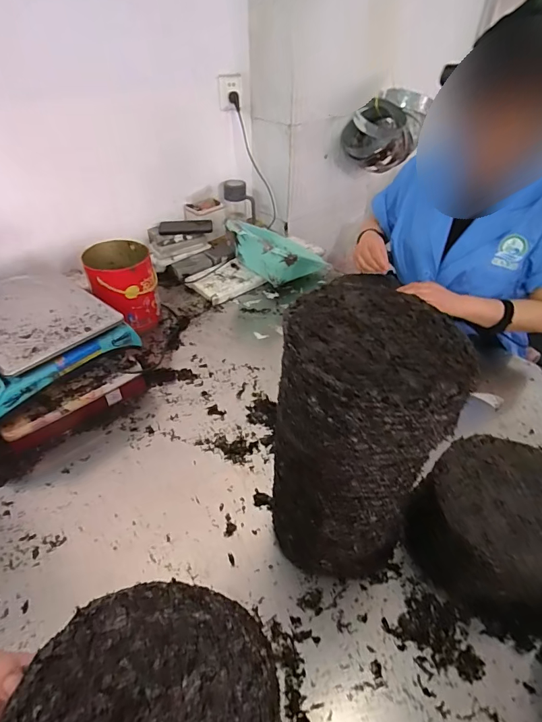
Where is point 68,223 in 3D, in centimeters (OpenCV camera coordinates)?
(-61.9, -42.1, 120.8)

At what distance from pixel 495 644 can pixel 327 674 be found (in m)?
0.224

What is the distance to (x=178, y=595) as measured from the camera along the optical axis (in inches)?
13.48

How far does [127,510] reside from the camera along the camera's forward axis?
2.140ft

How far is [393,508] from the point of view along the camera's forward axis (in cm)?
52.5

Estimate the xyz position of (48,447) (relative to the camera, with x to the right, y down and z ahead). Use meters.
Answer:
(-0.421, 0.164, 0.749)

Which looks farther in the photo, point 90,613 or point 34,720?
point 90,613

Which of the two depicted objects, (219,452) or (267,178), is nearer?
(219,452)

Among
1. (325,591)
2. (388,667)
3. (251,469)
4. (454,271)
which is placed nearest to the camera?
(388,667)

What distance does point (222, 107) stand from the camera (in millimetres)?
1177

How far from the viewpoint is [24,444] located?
748mm

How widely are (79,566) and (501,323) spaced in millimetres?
920

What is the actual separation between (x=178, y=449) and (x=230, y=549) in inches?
8.63

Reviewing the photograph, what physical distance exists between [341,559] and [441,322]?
355 millimetres

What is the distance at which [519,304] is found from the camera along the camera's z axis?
2.812 feet

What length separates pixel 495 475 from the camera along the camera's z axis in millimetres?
552

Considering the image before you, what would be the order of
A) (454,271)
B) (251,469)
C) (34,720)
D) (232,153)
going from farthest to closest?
(232,153), (454,271), (251,469), (34,720)

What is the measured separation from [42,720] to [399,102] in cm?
154.3

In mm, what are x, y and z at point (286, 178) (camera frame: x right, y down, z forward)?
(51, -590, 1279)

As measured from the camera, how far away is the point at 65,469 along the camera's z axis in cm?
71.7

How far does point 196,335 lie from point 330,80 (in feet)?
2.871

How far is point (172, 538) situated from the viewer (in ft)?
2.033

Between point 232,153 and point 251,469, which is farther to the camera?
point 232,153
